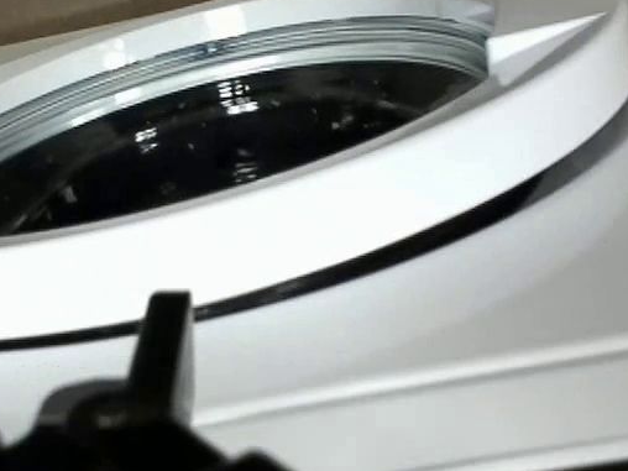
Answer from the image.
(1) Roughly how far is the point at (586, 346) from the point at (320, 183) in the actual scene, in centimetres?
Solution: roughly 11.9 centimetres
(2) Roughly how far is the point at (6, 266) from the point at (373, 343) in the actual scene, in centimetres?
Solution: roughly 15.2 centimetres
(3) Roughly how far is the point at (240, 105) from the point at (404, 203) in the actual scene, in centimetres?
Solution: roughly 42.0 centimetres
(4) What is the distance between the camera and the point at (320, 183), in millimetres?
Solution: roughly 366 millimetres
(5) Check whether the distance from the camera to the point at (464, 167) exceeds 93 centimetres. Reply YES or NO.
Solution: NO
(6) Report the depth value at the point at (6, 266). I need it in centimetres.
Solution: roughly 36.5 centimetres
